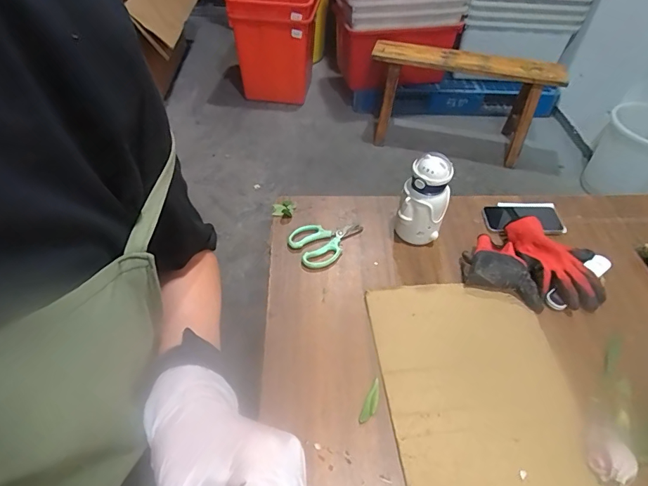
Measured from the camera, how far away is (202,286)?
0.382 metres

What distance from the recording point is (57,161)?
0.212m

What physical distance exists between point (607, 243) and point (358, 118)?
165.9cm

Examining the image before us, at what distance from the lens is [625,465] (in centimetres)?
51.9

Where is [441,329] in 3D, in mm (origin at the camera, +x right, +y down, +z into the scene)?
(196, 144, 686)

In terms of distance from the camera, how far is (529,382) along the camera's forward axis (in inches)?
24.62

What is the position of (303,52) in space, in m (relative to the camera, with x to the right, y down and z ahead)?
(-0.102, -0.974, 2.096)

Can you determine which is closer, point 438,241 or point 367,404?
point 367,404

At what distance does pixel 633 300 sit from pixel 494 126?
1665 mm

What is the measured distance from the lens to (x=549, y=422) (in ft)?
1.909

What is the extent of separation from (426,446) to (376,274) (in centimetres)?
30.5

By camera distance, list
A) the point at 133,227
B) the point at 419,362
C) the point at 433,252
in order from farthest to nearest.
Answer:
the point at 433,252 → the point at 419,362 → the point at 133,227

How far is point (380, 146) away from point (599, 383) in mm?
1660

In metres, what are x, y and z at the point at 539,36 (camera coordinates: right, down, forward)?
(0.919, -0.883, 1.751)

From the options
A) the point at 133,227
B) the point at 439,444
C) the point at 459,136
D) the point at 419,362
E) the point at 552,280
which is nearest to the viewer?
the point at 133,227

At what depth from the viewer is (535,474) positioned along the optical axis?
0.538m

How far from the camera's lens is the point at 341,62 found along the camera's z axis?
215.7cm

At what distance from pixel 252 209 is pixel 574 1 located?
1513 millimetres

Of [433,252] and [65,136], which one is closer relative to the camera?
[65,136]

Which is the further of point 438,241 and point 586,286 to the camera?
point 438,241

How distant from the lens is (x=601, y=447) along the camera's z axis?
54.7cm

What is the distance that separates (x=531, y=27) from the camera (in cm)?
173.6

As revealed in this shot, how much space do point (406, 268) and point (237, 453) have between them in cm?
60.6
